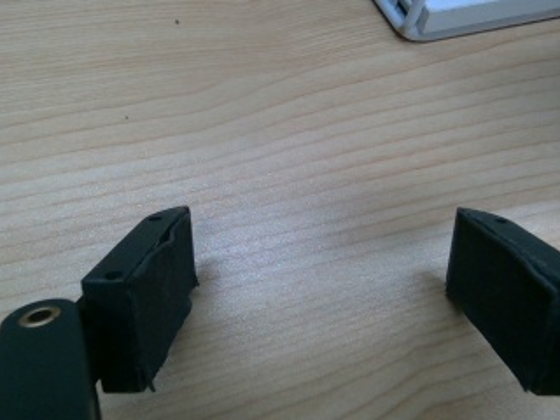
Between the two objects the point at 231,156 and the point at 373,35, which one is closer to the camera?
the point at 231,156

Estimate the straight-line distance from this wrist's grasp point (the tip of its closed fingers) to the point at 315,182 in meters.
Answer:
0.02

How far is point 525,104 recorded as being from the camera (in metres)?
0.14

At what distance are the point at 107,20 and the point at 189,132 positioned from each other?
76mm

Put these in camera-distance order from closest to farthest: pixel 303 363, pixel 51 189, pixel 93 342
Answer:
pixel 93 342 < pixel 303 363 < pixel 51 189

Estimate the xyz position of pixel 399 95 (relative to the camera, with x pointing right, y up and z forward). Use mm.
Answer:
(44, 42, 140)

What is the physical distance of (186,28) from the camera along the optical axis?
0.524ft

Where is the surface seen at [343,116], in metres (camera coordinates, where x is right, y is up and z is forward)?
(0.023, 0.033, 0.135)

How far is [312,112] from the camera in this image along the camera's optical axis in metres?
0.14

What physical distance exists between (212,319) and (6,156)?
0.299 feet

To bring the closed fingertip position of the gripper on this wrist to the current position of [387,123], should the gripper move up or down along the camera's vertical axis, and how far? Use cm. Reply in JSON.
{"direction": "up", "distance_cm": 3.8}

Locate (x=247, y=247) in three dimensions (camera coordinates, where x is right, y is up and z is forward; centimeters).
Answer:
(-0.9, -1.1, 11.1)

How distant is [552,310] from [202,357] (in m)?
0.08

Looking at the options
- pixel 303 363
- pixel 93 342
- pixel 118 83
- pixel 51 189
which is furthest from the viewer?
pixel 118 83

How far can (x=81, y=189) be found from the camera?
0.395 feet

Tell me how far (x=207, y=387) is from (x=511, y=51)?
0.544ft

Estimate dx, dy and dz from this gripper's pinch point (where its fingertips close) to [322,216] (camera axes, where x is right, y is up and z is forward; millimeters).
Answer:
(2, 6, 2)

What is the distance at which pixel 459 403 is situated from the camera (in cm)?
9.0

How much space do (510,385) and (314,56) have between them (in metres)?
0.13

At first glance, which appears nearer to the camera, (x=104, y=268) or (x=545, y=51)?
(x=104, y=268)

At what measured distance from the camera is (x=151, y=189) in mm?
120

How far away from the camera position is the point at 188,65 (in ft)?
0.49

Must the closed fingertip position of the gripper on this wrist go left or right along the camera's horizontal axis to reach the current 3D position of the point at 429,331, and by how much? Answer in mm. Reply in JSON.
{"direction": "right", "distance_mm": 28}

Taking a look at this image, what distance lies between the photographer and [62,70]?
0.15m

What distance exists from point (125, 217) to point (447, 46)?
5.48 inches

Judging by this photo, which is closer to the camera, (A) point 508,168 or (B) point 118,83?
(A) point 508,168

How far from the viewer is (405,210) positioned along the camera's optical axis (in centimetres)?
11.6
